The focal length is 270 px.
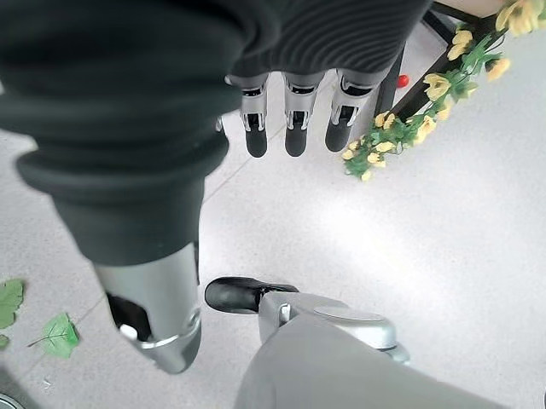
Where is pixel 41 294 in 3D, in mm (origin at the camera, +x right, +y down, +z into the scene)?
(-401, 141, 496)

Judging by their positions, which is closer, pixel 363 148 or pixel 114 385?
pixel 114 385

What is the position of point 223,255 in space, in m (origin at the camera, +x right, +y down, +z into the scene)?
(-0.073, 0.075, 0.537)

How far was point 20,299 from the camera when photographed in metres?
0.490

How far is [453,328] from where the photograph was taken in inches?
21.32

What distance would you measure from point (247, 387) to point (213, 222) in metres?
0.391

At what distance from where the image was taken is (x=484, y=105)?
660mm

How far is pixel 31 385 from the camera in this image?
0.465 m

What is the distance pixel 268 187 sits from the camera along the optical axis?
57.7 cm

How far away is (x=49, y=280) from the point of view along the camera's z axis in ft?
1.649

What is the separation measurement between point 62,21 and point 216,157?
3.4cm

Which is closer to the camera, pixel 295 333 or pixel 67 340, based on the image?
pixel 295 333

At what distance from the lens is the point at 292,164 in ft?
1.949

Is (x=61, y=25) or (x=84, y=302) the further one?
(x=84, y=302)

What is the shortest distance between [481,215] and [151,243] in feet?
2.430

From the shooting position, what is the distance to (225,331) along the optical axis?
507 millimetres

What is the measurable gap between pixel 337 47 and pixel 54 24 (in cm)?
7.2

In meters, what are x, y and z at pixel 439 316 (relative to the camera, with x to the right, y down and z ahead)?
(0.362, 0.199, 0.544)

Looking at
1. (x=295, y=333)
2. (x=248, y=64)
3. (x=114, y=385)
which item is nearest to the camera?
(x=248, y=64)

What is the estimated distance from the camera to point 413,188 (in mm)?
598

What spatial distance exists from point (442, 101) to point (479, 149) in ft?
1.107

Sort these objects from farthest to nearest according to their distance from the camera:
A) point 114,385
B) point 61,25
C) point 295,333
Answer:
point 114,385 → point 295,333 → point 61,25

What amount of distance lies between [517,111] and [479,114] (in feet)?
0.361
